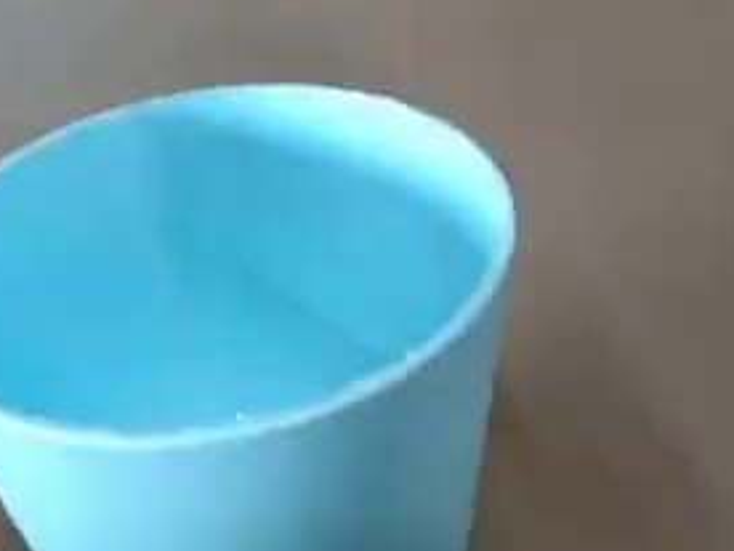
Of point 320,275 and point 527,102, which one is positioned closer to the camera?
point 320,275

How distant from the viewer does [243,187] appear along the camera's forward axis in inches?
6.34

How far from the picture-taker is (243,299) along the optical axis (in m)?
0.169

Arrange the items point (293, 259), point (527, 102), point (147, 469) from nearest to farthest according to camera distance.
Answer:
point (147, 469) → point (293, 259) → point (527, 102)

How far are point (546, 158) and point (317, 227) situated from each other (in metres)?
0.149

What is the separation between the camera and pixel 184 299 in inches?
6.55

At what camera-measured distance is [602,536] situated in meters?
0.190

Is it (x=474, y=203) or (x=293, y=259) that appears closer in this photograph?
(x=474, y=203)

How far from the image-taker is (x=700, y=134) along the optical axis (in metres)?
0.301

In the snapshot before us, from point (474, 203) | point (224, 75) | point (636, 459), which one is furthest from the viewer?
point (224, 75)

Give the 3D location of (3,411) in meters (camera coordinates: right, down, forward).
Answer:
(-0.038, 0.014, 0.106)

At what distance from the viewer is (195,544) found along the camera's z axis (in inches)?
4.47

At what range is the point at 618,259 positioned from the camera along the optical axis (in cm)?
25.6

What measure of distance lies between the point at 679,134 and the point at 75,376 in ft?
0.676

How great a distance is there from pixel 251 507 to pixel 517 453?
10.7cm

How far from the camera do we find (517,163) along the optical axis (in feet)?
0.970

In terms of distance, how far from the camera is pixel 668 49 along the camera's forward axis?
345mm

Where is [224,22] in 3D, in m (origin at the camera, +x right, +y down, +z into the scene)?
(-0.056, -0.098, 0.397)

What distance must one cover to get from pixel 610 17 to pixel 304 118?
0.810 ft

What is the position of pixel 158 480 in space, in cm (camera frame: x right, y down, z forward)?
(-2.2, 2.1, 10.6)

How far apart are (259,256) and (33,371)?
0.040 m

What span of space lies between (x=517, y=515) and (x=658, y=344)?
0.190 ft
